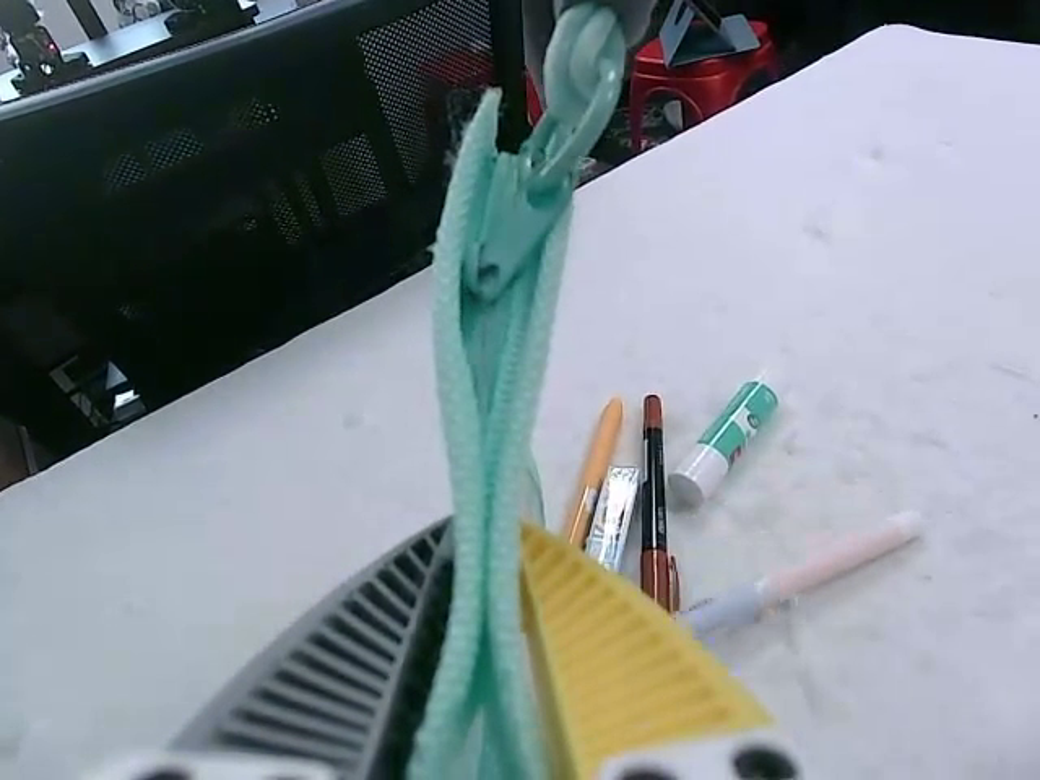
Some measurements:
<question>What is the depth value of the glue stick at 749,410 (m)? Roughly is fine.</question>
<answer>Roughly 0.35m</answer>
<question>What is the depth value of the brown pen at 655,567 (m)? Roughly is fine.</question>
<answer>Roughly 0.31m</answer>
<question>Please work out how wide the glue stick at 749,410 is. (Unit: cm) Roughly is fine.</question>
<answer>Roughly 2cm</answer>
